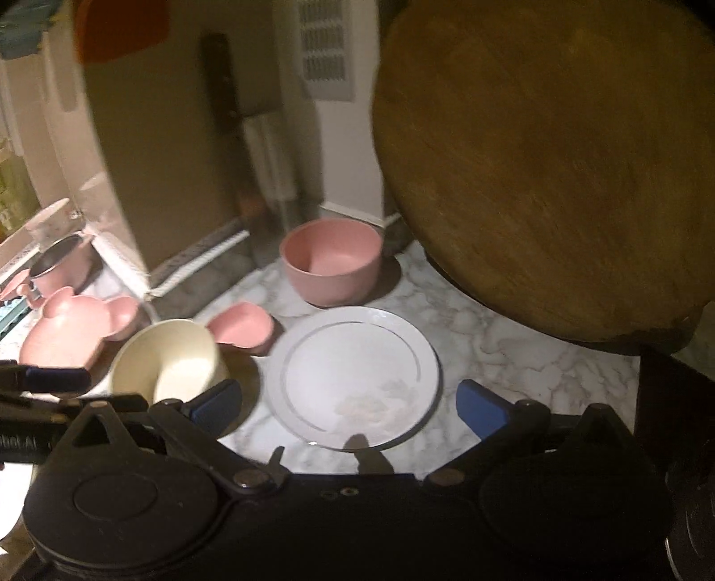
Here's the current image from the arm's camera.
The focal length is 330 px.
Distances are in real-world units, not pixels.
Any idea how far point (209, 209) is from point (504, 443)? 37cm
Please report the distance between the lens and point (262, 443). 26cm
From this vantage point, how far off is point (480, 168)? 26cm
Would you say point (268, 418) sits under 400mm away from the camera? yes
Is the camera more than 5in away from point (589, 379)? yes
